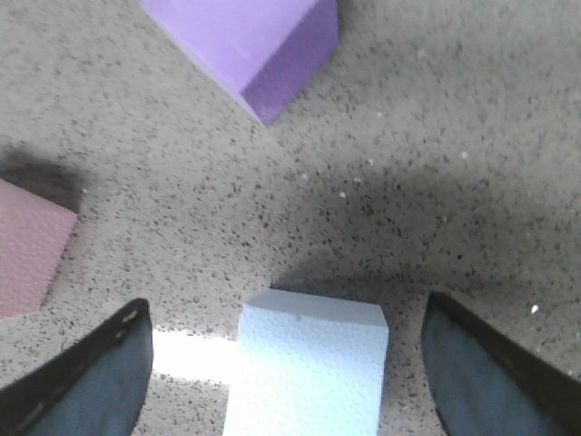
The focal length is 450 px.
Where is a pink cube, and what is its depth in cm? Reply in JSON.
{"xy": [34, 226], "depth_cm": 21.9}
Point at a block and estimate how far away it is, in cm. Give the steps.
Position in the image: (307, 379)
Opposite edges: (238, 361), (383, 378)
Size in pixels = √((383 − 238)² + (378 − 361)²) = 146 px
True size ≈ 5.6 cm
Depth = focal length × true size ÷ size in pixels = 450 × 5.6 ÷ 146 = 17.3 cm
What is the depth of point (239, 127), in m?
0.245
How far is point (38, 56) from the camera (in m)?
0.263
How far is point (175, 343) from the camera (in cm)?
24.2
